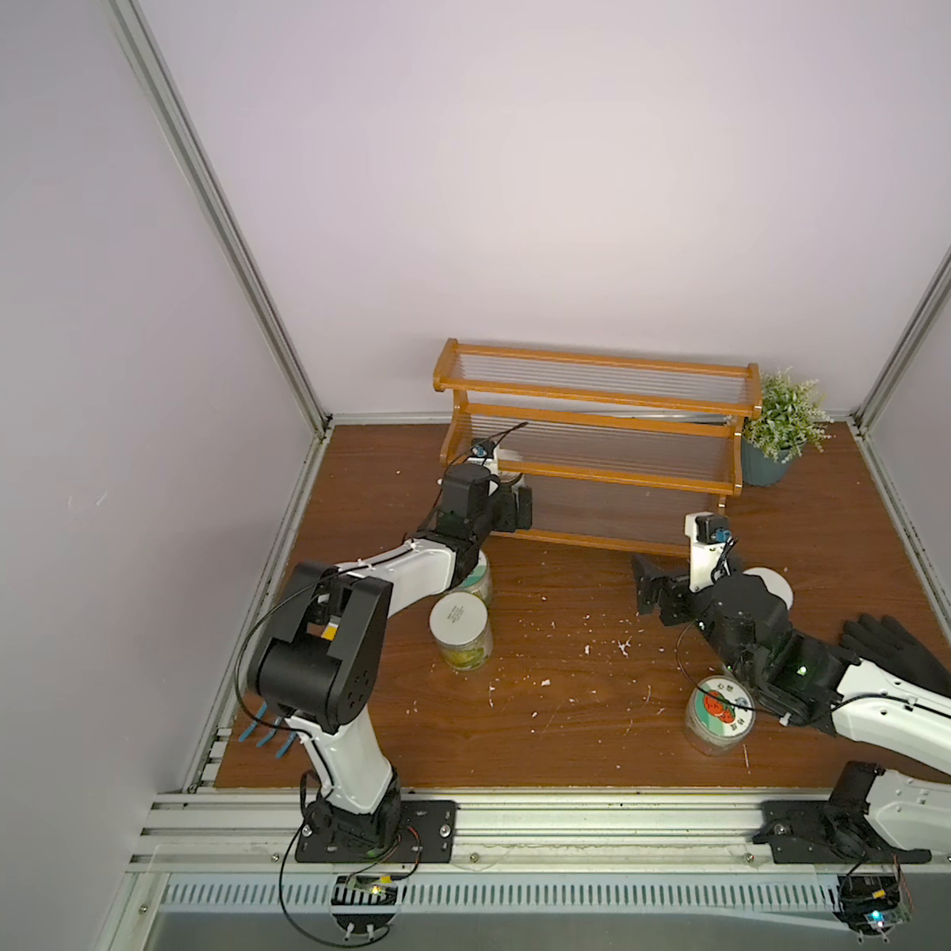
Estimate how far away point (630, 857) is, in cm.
74.0
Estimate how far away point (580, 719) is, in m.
0.84
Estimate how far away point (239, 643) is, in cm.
97.8
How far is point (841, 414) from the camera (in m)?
1.27
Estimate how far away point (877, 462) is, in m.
1.22
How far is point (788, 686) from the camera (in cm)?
56.8
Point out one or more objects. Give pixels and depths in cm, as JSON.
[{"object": "aluminium front rail", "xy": [576, 838], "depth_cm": 75.4}, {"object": "small potted green plant", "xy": [792, 422], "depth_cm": 98.1}]
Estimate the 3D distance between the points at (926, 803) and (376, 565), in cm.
60.8
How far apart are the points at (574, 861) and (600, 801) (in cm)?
7.7
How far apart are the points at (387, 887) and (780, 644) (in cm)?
57.6
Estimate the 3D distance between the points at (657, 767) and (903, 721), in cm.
39.5
